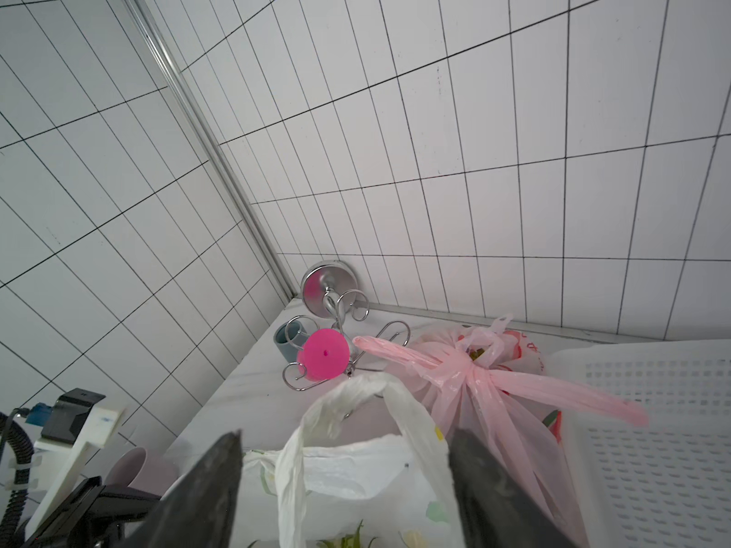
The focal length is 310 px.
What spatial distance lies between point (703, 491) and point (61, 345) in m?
0.980

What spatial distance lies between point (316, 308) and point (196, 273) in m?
0.319

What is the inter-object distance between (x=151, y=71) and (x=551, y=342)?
3.187ft

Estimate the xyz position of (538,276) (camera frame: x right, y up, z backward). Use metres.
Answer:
(0.303, -0.004, -0.568)

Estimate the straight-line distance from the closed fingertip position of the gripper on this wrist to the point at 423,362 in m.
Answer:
0.307

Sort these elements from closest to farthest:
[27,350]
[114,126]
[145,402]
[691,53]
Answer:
[691,53] < [27,350] < [114,126] < [145,402]

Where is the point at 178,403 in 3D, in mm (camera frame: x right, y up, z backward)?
(-466, -301, -730)

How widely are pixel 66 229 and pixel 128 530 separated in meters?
0.531

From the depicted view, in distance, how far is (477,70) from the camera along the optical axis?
0.426 meters

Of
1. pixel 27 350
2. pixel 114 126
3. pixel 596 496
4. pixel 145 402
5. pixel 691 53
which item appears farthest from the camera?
pixel 145 402

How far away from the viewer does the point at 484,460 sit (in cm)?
8.1

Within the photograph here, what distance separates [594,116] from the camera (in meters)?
0.397

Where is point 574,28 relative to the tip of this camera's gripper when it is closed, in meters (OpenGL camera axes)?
(0.238, 0.307, -0.266)

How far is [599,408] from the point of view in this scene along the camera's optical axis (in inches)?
11.29

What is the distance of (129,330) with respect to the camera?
0.635 metres

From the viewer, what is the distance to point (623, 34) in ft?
1.134

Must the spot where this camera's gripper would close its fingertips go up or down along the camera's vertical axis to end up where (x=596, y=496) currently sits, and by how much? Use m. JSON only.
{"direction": "down", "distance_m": 0.208}

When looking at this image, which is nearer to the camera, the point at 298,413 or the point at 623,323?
the point at 623,323

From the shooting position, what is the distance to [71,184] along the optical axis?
53.6 cm

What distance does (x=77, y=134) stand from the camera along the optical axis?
0.539 metres

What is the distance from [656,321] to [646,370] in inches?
6.09

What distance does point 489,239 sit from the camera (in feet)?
1.872

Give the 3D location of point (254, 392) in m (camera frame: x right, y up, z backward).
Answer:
(-0.269, -0.266, -0.719)

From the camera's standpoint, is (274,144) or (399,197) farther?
(274,144)

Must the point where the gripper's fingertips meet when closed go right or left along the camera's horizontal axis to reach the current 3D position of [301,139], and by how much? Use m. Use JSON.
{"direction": "left", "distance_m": 0.132}

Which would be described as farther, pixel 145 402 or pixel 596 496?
pixel 145 402

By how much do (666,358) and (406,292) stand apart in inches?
17.65
